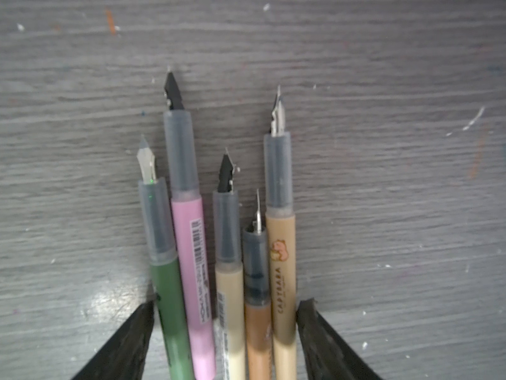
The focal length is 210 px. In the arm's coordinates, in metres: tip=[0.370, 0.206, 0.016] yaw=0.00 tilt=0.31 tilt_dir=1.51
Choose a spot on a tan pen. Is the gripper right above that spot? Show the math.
Tan pen: at (276, 140)
Where the gripper would land: (226, 313)
Offset right in the image: about 0.019 m
Offset up in the image: about 0.070 m
Image right, in the arm's axes = (cos(yaw), sin(yaw)) = (cos(0.00), sin(0.00)) = (1.000, 0.000)
Image up, in the arm's axes = (-sin(yaw), cos(yaw)) = (0.000, 1.000)
Move = offset right * image right + offset up * image up = 0.019 * (1.000, 0.000) + 0.070 * (0.000, 1.000) = (0.019, 0.070) m
Goal = tip + move = (0.370, 0.206) + (0.019, 0.070) = (0.389, 0.276) m
Distance to move = sqrt(0.019^2 + 0.070^2) = 0.073 m
Lined up (within 0.02 m)? 0.073 >= 0.02, so no
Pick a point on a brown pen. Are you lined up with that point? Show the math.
Brown pen: at (257, 301)
Where the gripper would land: (226, 313)
Offset right in the image: about 0.013 m
Offset up in the image: about 0.009 m
Image right, in the arm's axes = (cos(yaw), sin(yaw)) = (cos(0.00), sin(0.00)) = (1.000, 0.000)
Image up, in the arm's axes = (-sin(yaw), cos(yaw)) = (0.000, 1.000)
Move = offset right * image right + offset up * image up = 0.013 * (1.000, 0.000) + 0.009 * (0.000, 1.000) = (0.013, 0.009) m
Goal = tip + move = (0.370, 0.206) + (0.013, 0.009) = (0.383, 0.215) m
Distance to move = sqrt(0.013^2 + 0.009^2) = 0.016 m
Lined up (within 0.02 m)? 0.016 < 0.02, so yes
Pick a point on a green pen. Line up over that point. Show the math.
Green pen: at (152, 186)
Where the gripper would land: (226, 313)
Offset right in the image: about -0.028 m
Offset up in the image: about 0.054 m
Image right, in the arm's axes = (cos(yaw), sin(yaw)) = (cos(0.00), sin(0.00)) = (1.000, 0.000)
Image up, in the arm's axes = (-sin(yaw), cos(yaw)) = (0.000, 1.000)
Move = offset right * image right + offset up * image up = -0.028 * (1.000, 0.000) + 0.054 * (0.000, 1.000) = (-0.028, 0.054) m
Goal = tip + move = (0.370, 0.206) + (-0.028, 0.054) = (0.342, 0.260) m
Distance to move = sqrt((-0.028)^2 + 0.054^2) = 0.061 m
Lined up to begin with (within 0.02 m)? 0.061 >= 0.02, so no
